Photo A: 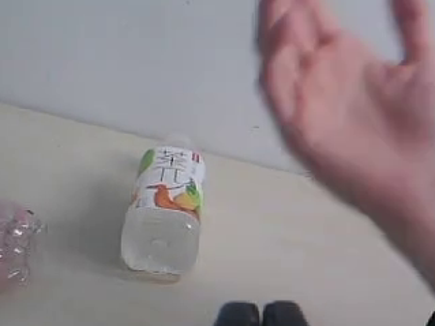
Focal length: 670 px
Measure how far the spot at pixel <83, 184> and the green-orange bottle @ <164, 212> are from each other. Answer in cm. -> 16.5
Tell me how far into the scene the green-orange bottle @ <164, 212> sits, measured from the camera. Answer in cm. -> 53.5
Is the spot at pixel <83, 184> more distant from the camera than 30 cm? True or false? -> True
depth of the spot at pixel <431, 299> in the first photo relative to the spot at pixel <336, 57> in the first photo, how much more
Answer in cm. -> 24.6
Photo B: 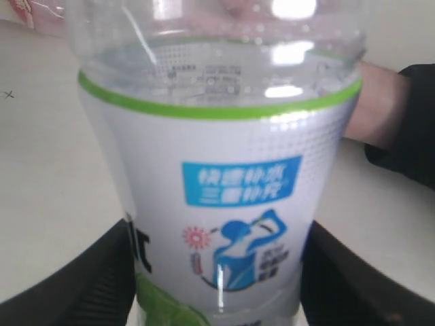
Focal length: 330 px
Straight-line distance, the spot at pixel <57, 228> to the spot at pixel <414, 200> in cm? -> 34.1
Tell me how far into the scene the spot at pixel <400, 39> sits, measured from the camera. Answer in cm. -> 32.5
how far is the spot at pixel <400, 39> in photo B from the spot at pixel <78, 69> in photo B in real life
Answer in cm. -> 30.7
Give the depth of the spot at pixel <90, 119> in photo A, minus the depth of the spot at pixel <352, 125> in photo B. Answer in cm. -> 52.3
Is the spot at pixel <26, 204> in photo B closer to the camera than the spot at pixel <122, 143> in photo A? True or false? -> True
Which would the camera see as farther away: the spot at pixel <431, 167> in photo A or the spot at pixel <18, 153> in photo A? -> spot at pixel <18, 153> in photo A
